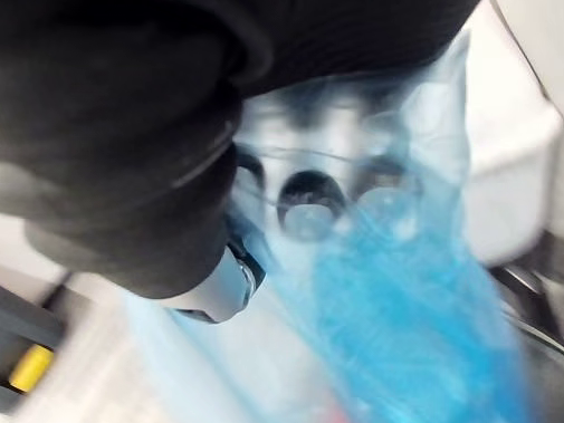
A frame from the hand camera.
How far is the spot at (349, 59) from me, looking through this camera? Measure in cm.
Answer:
6.4 cm
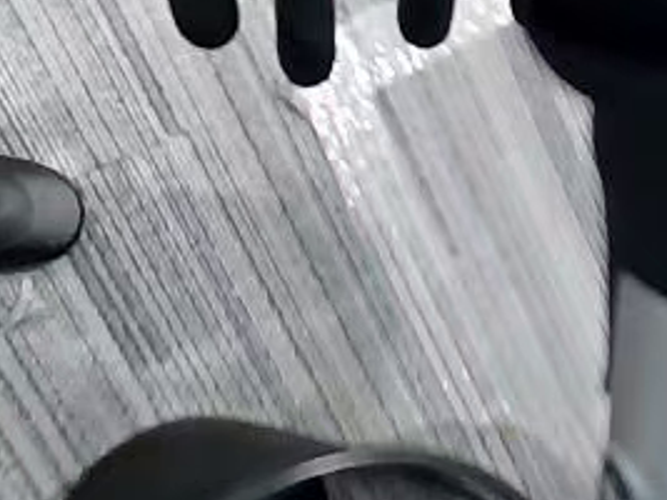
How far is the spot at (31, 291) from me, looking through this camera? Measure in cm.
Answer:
45.2 cm
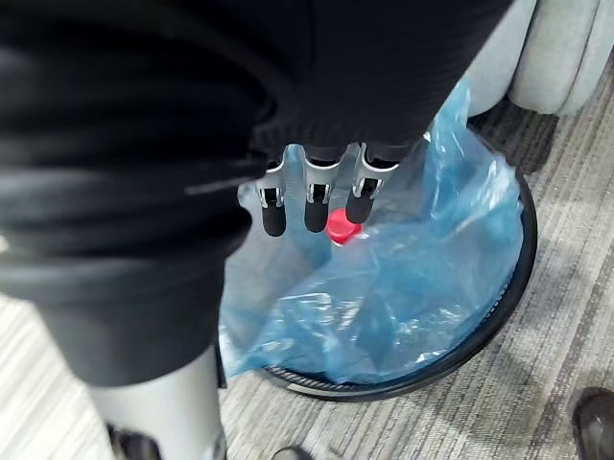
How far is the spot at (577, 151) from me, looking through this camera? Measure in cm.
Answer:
38.5 cm
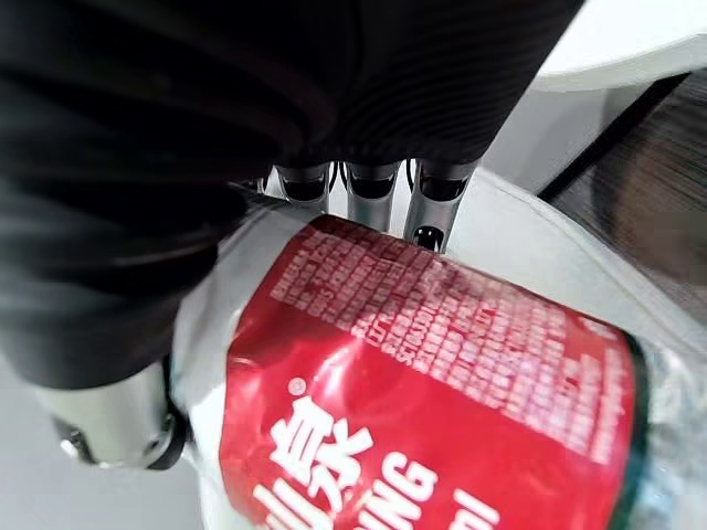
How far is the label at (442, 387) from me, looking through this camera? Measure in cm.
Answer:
6.2 cm
